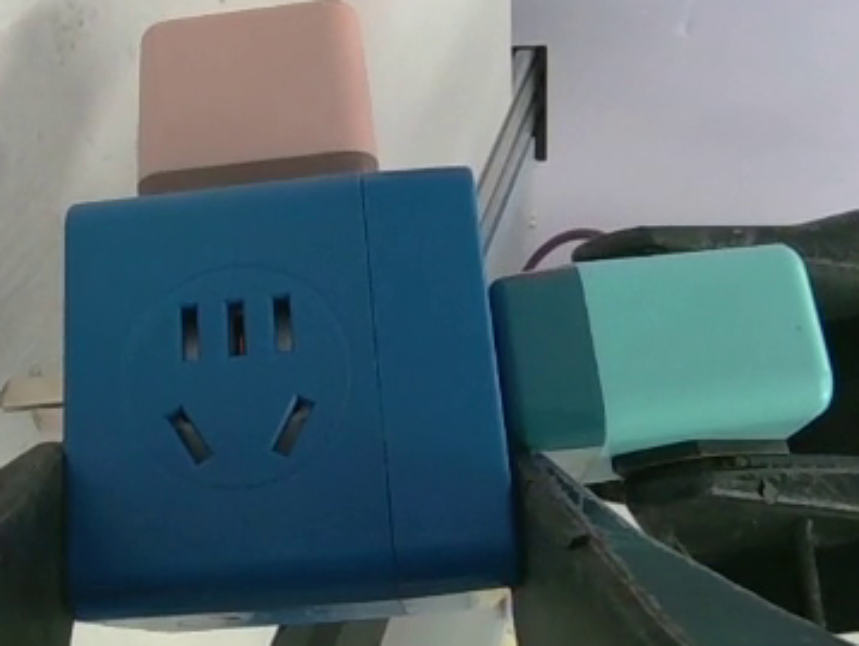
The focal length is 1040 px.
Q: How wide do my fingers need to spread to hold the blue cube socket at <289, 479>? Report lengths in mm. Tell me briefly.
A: Probably around 57 mm.
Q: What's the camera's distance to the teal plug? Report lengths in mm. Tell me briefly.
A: Roughly 141 mm.
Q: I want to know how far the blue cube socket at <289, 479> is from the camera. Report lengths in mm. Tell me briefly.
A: It's about 131 mm away.
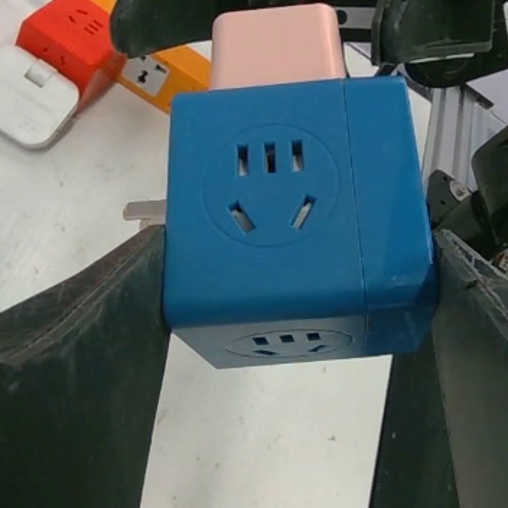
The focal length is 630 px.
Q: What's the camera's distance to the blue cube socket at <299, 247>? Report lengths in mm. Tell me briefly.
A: Roughly 132 mm.
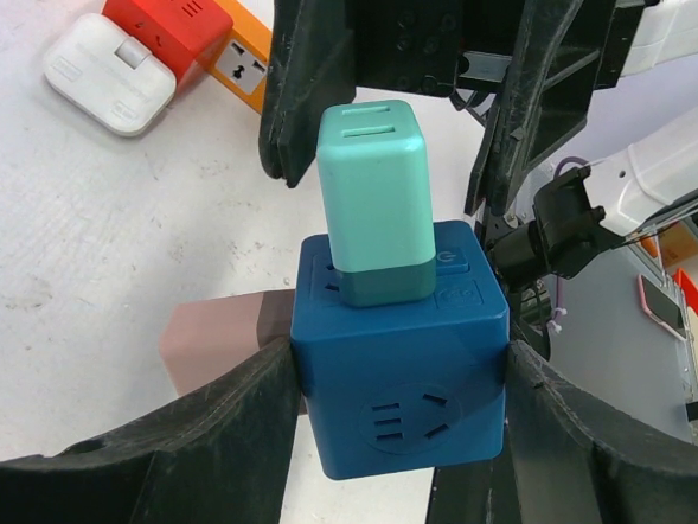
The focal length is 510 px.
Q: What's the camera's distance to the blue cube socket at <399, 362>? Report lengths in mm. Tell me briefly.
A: Roughly 136 mm.
